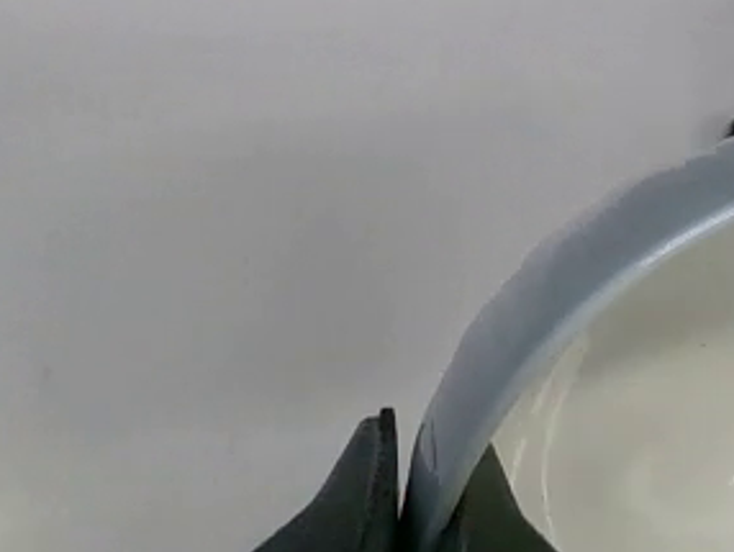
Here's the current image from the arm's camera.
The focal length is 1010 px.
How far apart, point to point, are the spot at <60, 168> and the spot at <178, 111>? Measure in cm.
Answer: 6.3
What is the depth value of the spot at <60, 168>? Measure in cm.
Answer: 47.8
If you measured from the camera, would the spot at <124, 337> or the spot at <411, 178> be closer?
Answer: spot at <124, 337>
